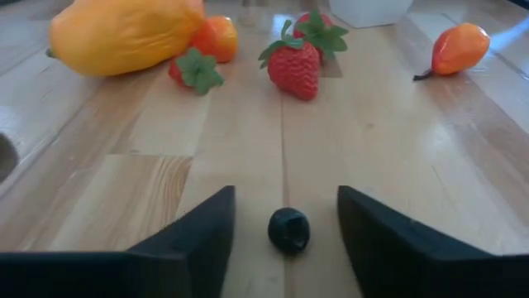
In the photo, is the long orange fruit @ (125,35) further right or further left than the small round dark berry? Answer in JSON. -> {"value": "left"}
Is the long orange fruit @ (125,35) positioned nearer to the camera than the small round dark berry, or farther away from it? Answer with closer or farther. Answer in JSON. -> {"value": "farther"}
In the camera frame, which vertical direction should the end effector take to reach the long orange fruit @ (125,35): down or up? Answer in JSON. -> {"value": "up"}
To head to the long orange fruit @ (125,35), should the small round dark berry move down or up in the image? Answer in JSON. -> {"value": "up"}
